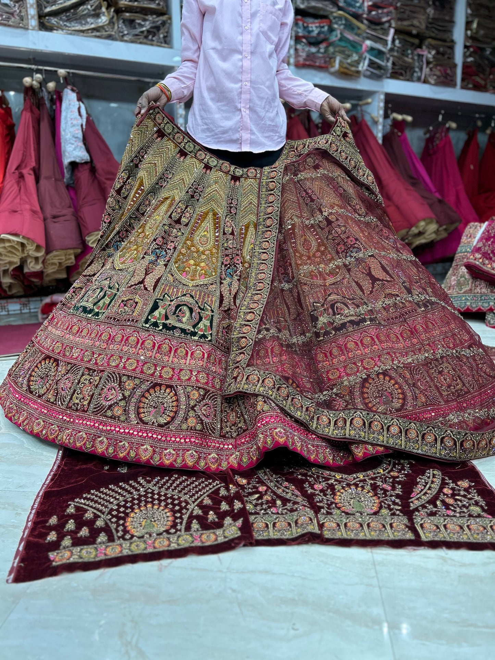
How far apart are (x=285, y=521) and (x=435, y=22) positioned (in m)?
4.50

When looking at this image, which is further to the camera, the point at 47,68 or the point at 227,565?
the point at 47,68

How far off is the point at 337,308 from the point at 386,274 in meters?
0.20

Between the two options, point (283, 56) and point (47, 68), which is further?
point (47, 68)

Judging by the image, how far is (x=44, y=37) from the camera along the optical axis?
2.94 meters

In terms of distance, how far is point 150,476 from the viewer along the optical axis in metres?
1.24

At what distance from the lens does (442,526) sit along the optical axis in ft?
3.44

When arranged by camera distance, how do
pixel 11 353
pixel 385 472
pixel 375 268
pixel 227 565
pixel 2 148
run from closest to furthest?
pixel 227 565
pixel 385 472
pixel 375 268
pixel 11 353
pixel 2 148

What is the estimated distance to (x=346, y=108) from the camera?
146 inches

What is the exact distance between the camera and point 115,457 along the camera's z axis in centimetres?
128

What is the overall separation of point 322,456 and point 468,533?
359mm

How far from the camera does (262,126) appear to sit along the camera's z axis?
1769 mm

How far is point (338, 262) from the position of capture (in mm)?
1583

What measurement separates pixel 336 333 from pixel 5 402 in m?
0.99

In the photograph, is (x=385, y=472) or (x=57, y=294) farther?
(x=57, y=294)

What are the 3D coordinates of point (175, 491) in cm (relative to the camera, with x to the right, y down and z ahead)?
(-16, 36, 117)

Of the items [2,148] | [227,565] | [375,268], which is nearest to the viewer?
[227,565]

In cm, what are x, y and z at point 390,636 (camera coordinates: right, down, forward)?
(22, 46, 80)

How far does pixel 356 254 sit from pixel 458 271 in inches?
78.1

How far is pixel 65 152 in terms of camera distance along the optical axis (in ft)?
9.95

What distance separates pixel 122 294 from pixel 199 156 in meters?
0.54

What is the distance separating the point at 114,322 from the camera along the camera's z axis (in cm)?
148

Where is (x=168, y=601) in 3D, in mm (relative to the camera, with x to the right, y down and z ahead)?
(-131, 448, 871)
